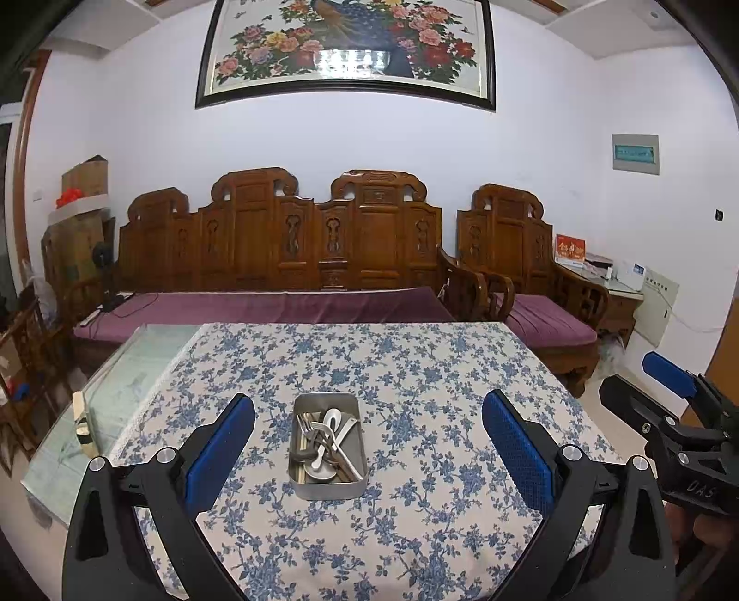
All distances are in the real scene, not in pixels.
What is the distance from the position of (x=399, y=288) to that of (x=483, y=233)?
1.992 ft

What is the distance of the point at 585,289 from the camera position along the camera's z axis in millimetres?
1250

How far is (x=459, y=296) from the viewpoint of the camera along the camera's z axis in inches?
47.99

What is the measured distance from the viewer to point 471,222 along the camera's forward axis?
1.520 m

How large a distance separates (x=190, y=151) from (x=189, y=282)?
0.818m

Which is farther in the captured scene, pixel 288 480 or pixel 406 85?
pixel 406 85

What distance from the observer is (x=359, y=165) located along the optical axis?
1.405 metres

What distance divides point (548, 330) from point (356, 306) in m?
0.904

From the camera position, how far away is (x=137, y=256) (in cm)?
137.7

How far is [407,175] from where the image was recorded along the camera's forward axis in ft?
4.666

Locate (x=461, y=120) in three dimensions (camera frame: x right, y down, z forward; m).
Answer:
(0.537, -1.128, 1.312)

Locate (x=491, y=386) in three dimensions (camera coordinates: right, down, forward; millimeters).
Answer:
(308, 180, 651)

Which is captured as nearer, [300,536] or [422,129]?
[300,536]

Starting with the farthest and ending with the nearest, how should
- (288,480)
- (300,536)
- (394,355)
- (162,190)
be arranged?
(162,190) → (394,355) → (288,480) → (300,536)

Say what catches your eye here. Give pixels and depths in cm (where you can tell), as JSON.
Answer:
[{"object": "grey metal tray", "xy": [360, 444], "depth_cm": 48.3}, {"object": "glass-topped table", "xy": [138, 364]}, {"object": "carved wooden sofa", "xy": [276, 241], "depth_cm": 145.9}, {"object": "blue floral cloth", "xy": [415, 370], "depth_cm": 71.3}]

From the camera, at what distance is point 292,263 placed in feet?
4.866

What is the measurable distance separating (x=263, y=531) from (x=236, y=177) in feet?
5.328

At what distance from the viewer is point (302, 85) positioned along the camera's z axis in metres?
1.173
